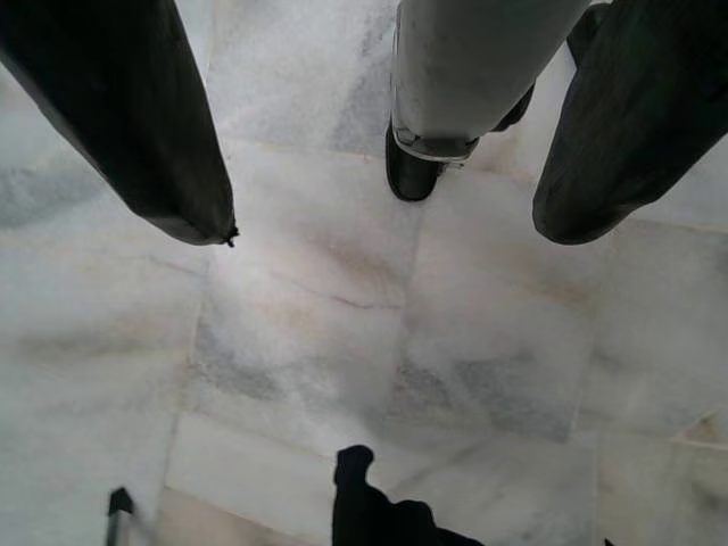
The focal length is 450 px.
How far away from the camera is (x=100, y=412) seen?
2.062ft

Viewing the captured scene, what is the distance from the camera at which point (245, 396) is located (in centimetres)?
62.6

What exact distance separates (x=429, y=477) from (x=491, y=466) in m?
0.089

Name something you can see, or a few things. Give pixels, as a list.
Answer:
- shirt (375, 512)

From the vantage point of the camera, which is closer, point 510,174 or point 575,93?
point 575,93

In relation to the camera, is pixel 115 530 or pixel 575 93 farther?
pixel 115 530

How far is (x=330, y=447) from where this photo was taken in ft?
2.061

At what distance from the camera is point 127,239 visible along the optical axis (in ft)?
2.051

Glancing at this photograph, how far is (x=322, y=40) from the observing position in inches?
23.63

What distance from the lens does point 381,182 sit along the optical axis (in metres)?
0.609

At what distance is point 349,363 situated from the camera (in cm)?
62.3

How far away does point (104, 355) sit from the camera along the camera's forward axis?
62.8 centimetres

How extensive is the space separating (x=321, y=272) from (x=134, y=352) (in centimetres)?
28.3

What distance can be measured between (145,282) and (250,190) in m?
0.196

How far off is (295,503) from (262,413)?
0.136 meters

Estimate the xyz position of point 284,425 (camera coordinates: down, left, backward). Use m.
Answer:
(0.203, 0.109, -0.627)

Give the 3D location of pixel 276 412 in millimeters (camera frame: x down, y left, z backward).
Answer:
(184, 120, -626)
